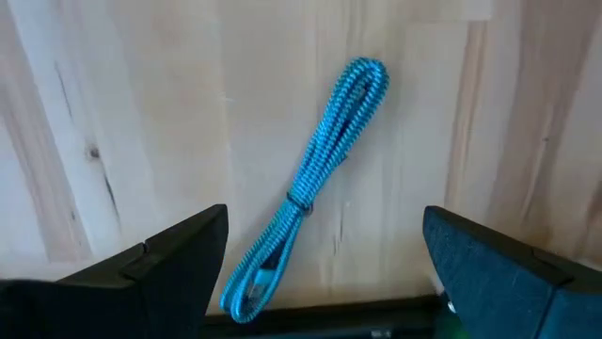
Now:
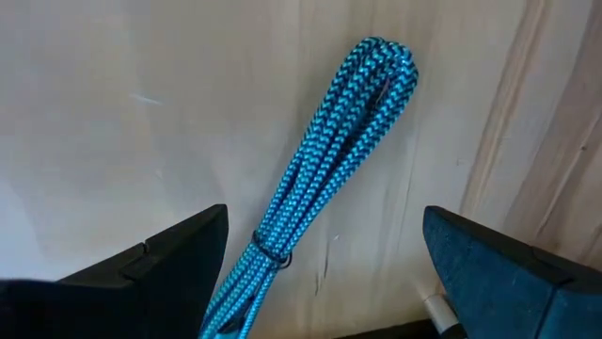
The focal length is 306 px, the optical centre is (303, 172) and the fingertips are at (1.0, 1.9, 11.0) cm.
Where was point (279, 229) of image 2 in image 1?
[304, 184]
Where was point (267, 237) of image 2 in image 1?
[296, 190]
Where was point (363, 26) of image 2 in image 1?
[355, 48]
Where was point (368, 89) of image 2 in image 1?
[354, 92]
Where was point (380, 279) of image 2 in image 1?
[386, 249]
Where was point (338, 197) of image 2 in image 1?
[345, 171]
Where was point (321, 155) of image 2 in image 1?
[327, 135]
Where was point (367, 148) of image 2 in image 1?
[356, 129]
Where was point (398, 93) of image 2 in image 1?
[375, 90]
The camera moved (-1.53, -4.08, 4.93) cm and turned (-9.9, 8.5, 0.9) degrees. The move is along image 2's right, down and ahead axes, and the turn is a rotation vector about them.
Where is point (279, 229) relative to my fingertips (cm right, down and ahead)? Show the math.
Same point in image 1: (304, 184)
Lens distortion: small
Without the rotation = (304, 184) rotated by (9.9, -8.5, -0.9) degrees = (258, 131)
Shift in y = 131 - 229 = -98 px
Pixels from centre = 131 - 172 = -41 px
Depth = (focal length * move down - pixels from centre * move ahead) / shift = (306 * (-4.08) - (-41) * 4.93) / (-98) = (-1248.48 - (-202.13)) / (-98) = -1046.35 / (-98) = 10.7 cm
Right of the camera = (x - centre x) * depth / focal length = (279 - 303) * 10.7 / 306 = -0.8 cm
Down from the camera = (y - centre y) * depth / focal length = (229 - 172) * 10.7 / 306 = 2.0 cm
Offset = (right, down, depth) - fingertips = (-0.8, 2.0, 10.7) - (1.0, 1.9, 11.0) = (-1.8, 0.1, -0.3) cm
Between the fingers? yes
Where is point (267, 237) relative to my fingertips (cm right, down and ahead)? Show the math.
Same point in image 1: (296, 190)
Lens distortion: small
Without the rotation = (296, 190) rotated by (9.9, -8.5, -0.9) degrees = (250, 137)
Shift in y = 137 - 237 = -100 px
Pixels from centre = 137 - 172 = -35 px
Depth = (focal length * move down - pixels from centre * move ahead) / shift = (306 * (-4.08) - (-35) * 4.93) / (-100) = (-1248.48 - (-172.55)) / (-100) = -1075.93 / (-100) = 10.8 cm
Right of the camera = (x - centre x) * depth / focal length = (267 - 303) * 10.8 / 306 = -1.3 cm
Down from the camera = (y - centre y) * depth / focal length = (237 - 172) * 10.8 / 306 = 2.3 cm
Offset = (right, down, depth) - fingertips = (-1.3, 2.3, 10.8) - (1.0, 1.9, 11.0) = (-2.3, 0.4, -0.2) cm
Between the fingers? maybe
